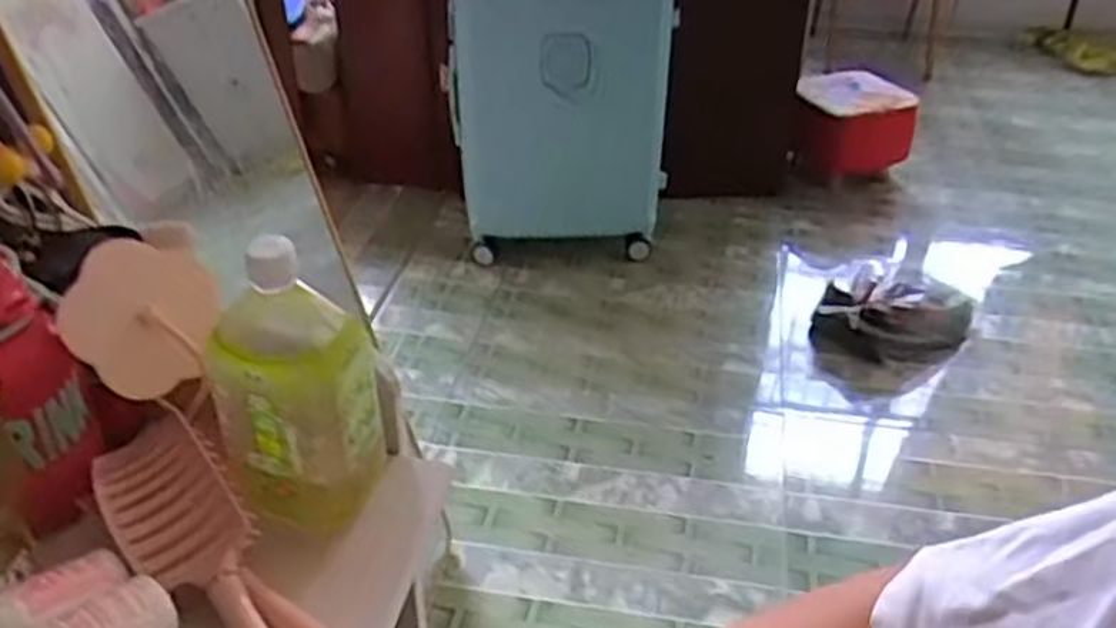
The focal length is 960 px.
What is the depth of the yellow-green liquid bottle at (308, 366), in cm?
62.8
